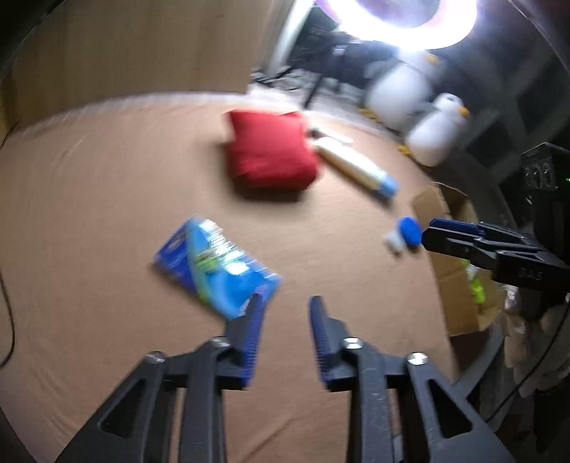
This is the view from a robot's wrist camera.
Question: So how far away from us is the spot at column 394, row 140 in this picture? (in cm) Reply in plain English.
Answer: The estimated depth of the spot at column 394, row 140 from the camera is 45 centimetres.

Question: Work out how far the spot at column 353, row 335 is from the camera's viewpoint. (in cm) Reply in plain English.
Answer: The spot at column 353, row 335 appears at a camera distance of 21 centimetres.

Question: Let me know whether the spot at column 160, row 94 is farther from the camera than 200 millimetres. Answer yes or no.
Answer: Yes

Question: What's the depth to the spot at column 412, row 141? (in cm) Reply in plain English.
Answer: In camera coordinates, the spot at column 412, row 141 has a depth of 40 centimetres.

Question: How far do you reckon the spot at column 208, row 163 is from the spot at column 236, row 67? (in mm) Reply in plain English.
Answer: Going straight from the spot at column 208, row 163 to the spot at column 236, row 67 covers 212 millimetres.

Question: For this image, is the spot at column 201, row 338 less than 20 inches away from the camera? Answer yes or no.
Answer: Yes

